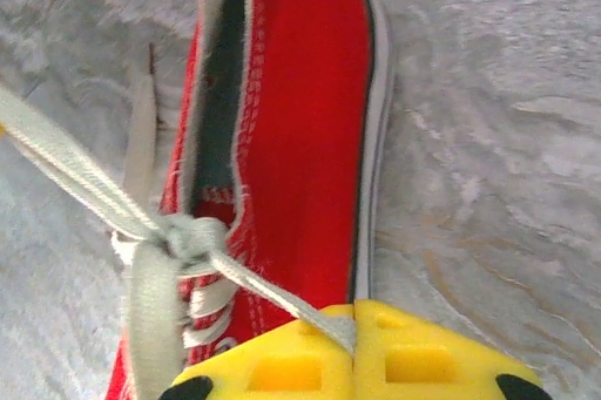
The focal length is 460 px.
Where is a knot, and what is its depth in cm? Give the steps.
Position in the image: (194, 237)
Edges: (167, 238), (224, 238)
Size in pixels = 224 − 167 = 57 px
Physical size ≈ 1.2 cm
Distance from the camera = focal length × physical size ÷ size in pixels = 460 × 1.2 ÷ 57 = 9.7 cm
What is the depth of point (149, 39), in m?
0.218
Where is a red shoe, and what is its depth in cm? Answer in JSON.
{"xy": [279, 143], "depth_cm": 13.9}
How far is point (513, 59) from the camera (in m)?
0.163
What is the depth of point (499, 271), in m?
0.154
